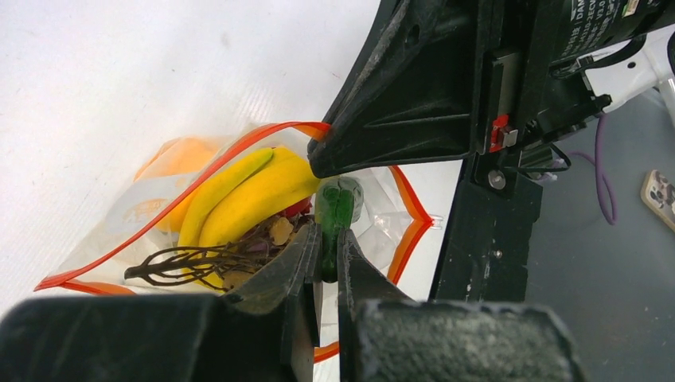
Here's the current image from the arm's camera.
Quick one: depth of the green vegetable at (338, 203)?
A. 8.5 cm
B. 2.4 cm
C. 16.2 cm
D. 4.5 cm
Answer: C. 16.2 cm
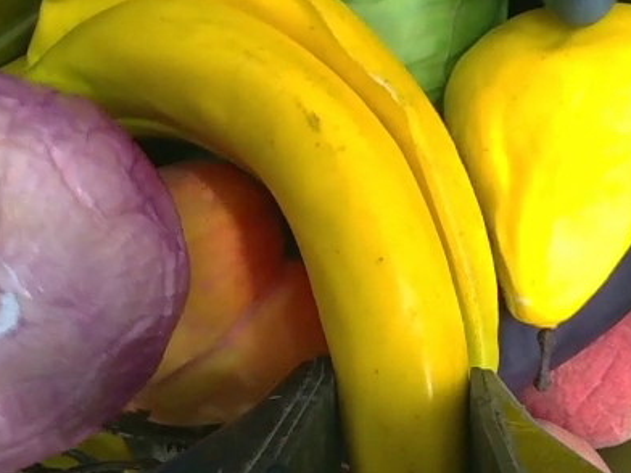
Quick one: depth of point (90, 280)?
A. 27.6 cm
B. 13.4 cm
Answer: B. 13.4 cm
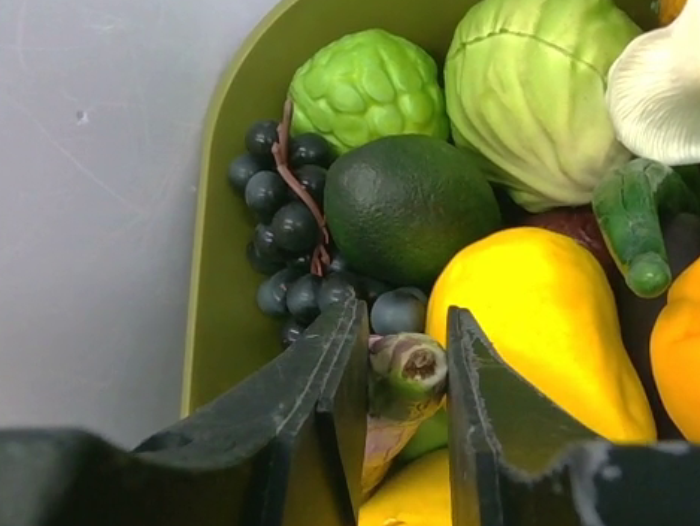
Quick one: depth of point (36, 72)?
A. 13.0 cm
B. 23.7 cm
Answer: B. 23.7 cm
